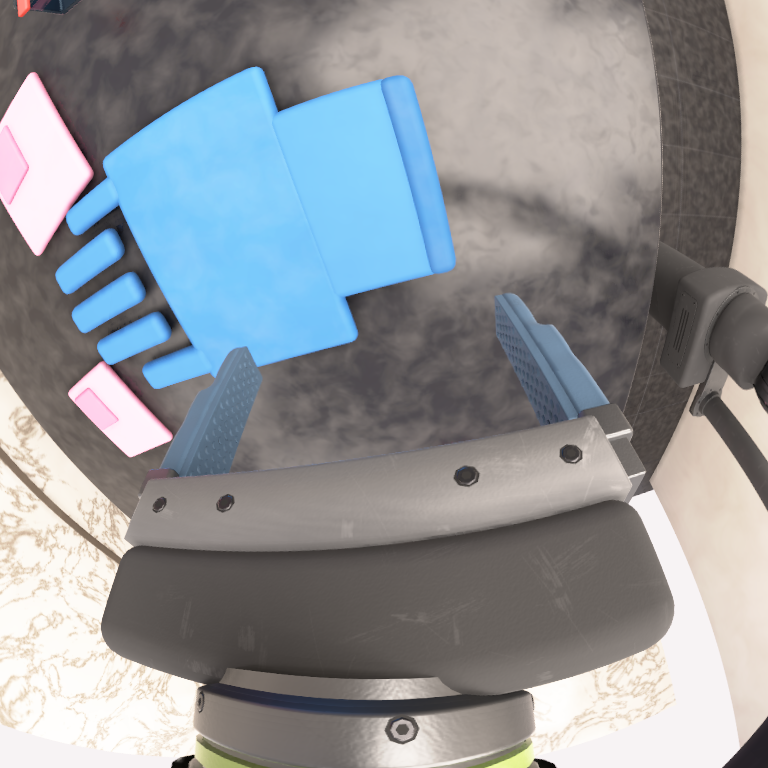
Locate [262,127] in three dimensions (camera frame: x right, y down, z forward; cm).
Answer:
(-11.7, -24.8, 26.5)

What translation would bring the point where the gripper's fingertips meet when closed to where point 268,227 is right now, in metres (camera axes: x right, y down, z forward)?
(-0.115, -0.144, 0.179)

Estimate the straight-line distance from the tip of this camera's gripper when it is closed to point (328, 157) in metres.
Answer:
0.245

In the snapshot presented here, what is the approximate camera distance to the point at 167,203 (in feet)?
0.993

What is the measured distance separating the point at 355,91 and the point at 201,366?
38.1 cm

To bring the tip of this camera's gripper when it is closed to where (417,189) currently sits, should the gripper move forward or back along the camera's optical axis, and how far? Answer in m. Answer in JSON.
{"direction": "forward", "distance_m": 0.156}

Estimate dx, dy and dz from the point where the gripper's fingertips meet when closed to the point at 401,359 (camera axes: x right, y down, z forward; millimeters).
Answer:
(30, -12, 315)

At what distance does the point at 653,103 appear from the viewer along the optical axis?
0.235 meters

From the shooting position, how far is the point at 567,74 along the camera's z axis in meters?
0.236

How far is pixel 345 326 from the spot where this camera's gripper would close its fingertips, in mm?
265

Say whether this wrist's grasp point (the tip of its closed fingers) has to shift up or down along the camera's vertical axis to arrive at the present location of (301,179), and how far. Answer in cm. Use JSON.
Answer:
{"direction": "up", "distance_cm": 18.2}

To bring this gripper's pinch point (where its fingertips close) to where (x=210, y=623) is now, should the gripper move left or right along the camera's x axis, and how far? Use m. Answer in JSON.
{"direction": "left", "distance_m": 0.024}

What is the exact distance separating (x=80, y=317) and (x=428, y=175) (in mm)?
501

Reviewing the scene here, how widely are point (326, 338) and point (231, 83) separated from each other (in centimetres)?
31.1

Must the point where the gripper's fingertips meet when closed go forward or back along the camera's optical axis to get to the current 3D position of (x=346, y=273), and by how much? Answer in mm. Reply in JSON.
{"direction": "forward", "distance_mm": 216}

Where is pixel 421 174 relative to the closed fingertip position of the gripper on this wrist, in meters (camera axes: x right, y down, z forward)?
(0.043, -0.182, 0.146)

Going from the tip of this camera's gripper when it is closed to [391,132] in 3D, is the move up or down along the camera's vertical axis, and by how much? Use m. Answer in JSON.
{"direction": "up", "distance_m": 0.217}

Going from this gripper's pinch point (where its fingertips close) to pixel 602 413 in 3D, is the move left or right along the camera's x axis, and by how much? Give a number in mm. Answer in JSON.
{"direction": "right", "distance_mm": 62}

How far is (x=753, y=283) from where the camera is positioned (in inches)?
14.74

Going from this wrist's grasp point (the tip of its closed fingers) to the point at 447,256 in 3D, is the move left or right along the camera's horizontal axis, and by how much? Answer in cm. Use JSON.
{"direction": "right", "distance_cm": 7.4}
